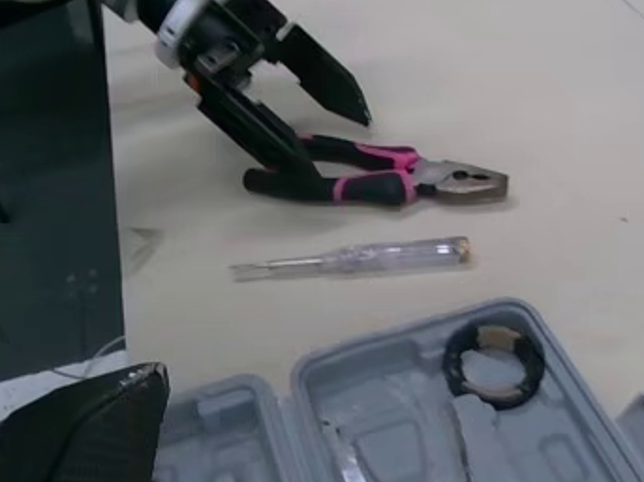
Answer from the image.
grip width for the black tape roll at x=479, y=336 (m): 0.05
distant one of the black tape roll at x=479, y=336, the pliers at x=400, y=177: pliers
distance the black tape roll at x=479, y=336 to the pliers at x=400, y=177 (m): 0.12
